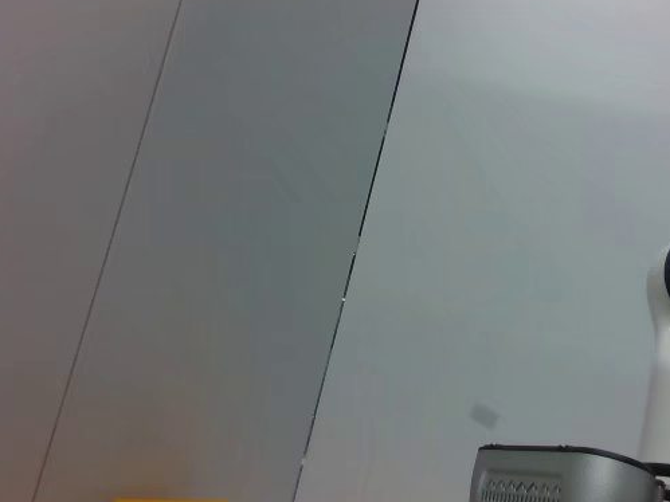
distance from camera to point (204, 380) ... 777 millimetres
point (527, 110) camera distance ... 979 millimetres
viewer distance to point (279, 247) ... 860 millimetres
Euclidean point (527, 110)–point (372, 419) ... 411 millimetres
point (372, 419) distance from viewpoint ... 957 millimetres
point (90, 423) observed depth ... 653 millimetres
